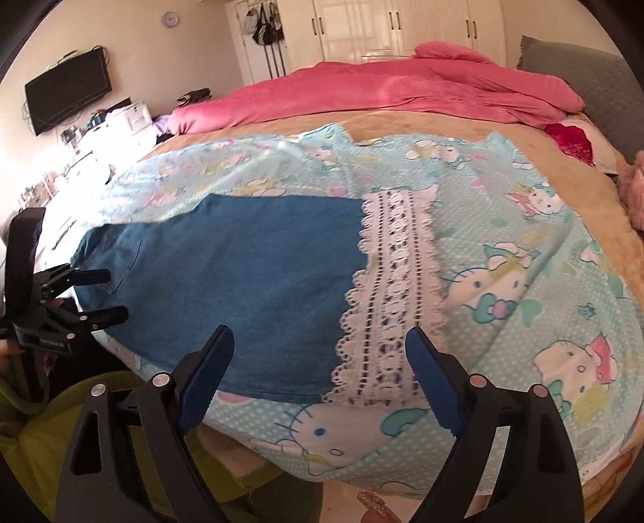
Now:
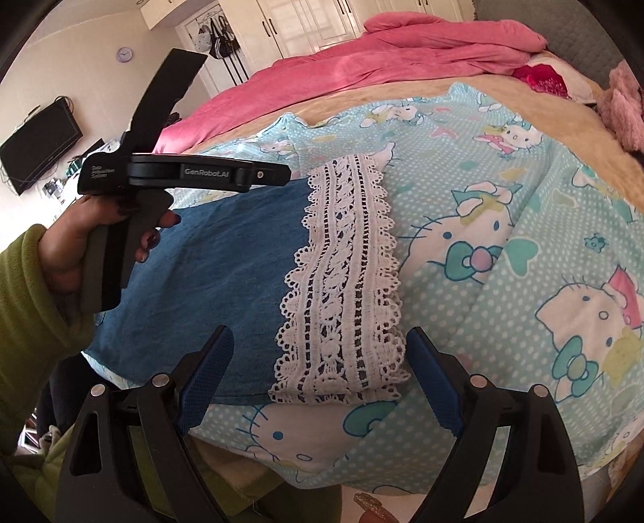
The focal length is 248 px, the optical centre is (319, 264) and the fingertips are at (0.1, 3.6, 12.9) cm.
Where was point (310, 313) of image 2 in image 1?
[370, 331]
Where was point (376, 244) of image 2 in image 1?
[427, 283]
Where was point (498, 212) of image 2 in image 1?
[519, 273]
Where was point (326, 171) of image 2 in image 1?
[380, 200]
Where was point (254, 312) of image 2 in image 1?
[315, 321]
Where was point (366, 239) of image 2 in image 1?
[419, 276]
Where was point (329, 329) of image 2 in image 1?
[388, 348]
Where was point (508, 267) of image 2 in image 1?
[520, 319]
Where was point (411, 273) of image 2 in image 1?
[450, 312]
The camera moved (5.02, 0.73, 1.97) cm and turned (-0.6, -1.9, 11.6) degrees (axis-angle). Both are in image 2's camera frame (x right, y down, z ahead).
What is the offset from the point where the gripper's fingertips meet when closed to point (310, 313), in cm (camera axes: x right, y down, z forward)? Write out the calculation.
Same point in image 1: (370, 331)
Lens distortion: small
With the camera's turn undone = (370, 331) rotated by (0.6, 1.9, -11.6) degrees = (391, 316)
Shift in x = 391 − 310 = 81 px
Pixels from centre = 391 − 319 = 72 px
Depth = (focal length × move right − pixels from centre × move ahead) / shift = (248 × 5.02 − 72 × 1.97) / 81 = (1244.96 − 141.84) / 81 = 1103.12 / 81 = 13.6 cm
Right of the camera = (x − centre x) × depth / focal length = (310 − 319) × 13.6 / 248 = -0.5 cm
Down from the camera = (y − centre y) × depth / focal length = (313 − 264) × 13.6 / 248 = 2.7 cm
Offset = (right, down, depth) − fingertips = (-0.5, 2.7, 13.6) − (0.1, 3.6, 12.9) = (-0.6, -0.9, 0.7) cm
Between the fingers? maybe
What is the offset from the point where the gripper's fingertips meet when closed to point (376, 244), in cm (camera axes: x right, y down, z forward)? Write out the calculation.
Same point in image 1: (427, 283)
Lens distortion: too large to triangulate
Depth by eye ≈ 14.4 cm
Right of the camera = (x − centre x) × depth / focal length = (376 − 319) × 14.4 / 248 = 3.3 cm
Down from the camera = (y − centre y) × depth / focal length = (244 − 264) × 14.4 / 248 = -1.2 cm
Offset = (right, down, depth) − fingertips = (3.3, -1.2, 14.4) − (0.1, 3.6, 12.9) = (3.2, -4.8, 1.5) cm
Between the fingers? no
